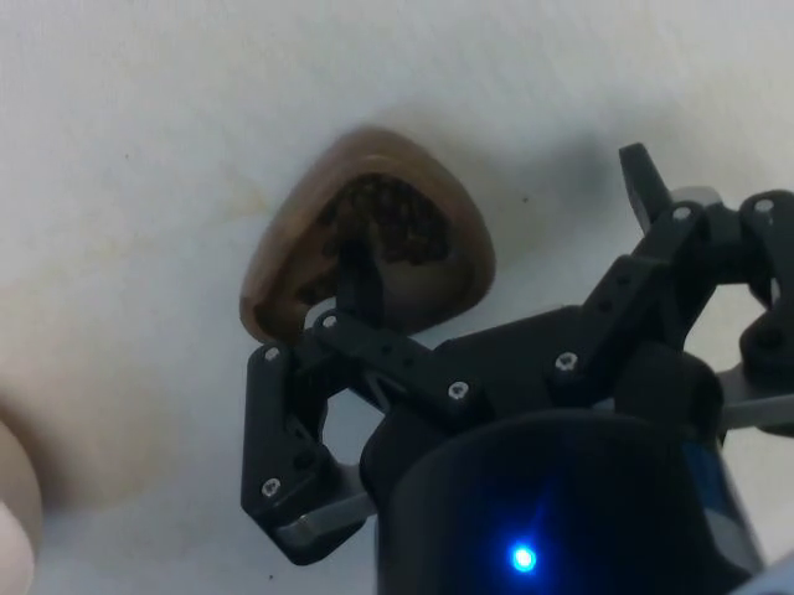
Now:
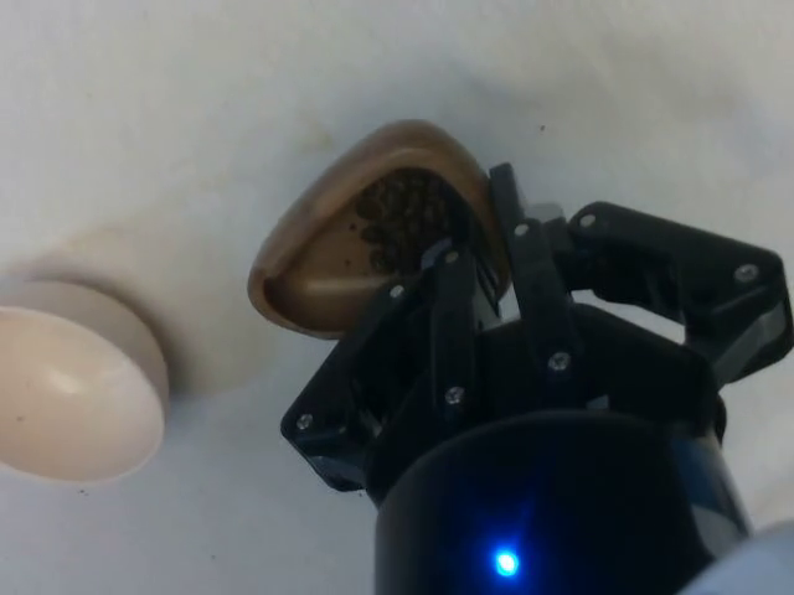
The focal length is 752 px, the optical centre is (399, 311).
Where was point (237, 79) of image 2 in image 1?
[143, 126]
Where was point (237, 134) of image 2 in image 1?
[141, 194]
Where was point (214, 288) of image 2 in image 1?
[103, 380]
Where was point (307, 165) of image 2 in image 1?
[232, 234]
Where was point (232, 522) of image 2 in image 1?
out of view
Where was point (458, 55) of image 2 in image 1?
[431, 108]
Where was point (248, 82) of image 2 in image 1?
[158, 130]
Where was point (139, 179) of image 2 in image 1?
[5, 247]
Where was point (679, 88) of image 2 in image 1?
[688, 159]
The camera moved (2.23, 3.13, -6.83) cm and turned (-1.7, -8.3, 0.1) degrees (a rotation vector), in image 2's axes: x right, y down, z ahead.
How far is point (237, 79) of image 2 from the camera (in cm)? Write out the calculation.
In image 1: (143, 126)
Lens distortion: small
Corrected for the turn = (143, 126) rotated by (1.7, 8.3, -0.1) degrees = (258, 110)
Shift in y = 110 − 79 = 31 px
Pixels from centre = 110 − 311 = -201 px
Depth = (focal length × move down − pixels from centre × move ahead) / shift = (752 × 3.13 − (-201) × (-6.83)) / 31 = (2353.76 − 1372.83) / 31 = 980.93 / 31 = 31.6 cm
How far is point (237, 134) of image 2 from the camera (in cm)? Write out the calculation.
In image 1: (141, 194)
Lens distortion: small
Corrected for the turn = (141, 194) rotated by (1.7, 8.3, -0.1) degrees = (257, 176)
Shift in y = 176 − 134 = 42 px
Pixels from centre = 176 − 311 = -135 px
Depth = (focal length × move down − pixels from centre × move ahead) / shift = (752 × 3.13 − (-135) × (-6.83)) / 42 = (2353.76 − 922.05) / 42 = 1431.71 / 42 = 34.1 cm
